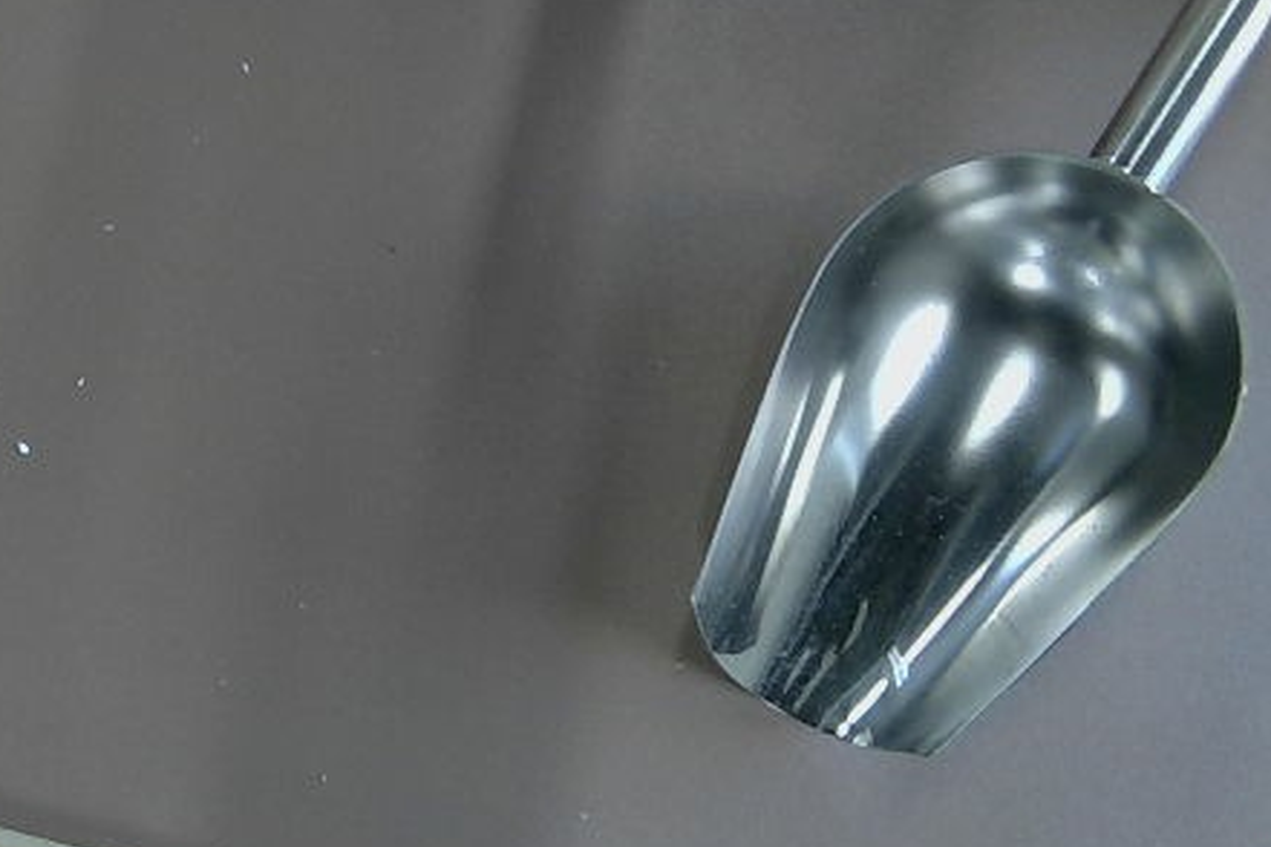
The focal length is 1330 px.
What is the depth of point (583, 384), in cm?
34.7
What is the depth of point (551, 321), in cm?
34.9
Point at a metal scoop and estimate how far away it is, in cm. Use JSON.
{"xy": [1001, 401], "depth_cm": 31.4}
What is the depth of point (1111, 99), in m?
0.343
